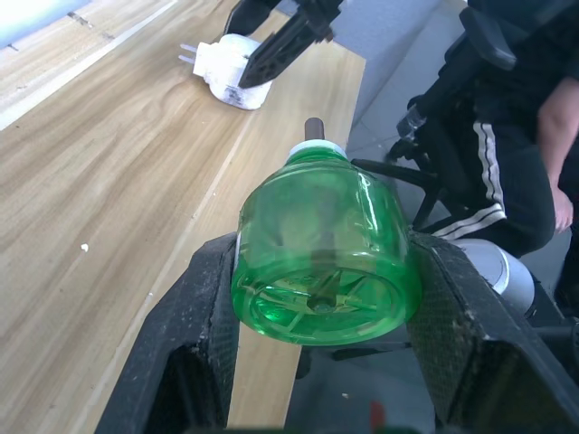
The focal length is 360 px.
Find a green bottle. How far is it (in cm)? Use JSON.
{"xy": [327, 275], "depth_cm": 7.3}
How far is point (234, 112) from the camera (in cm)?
33.2
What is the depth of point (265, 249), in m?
0.074
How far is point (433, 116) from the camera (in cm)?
93.4
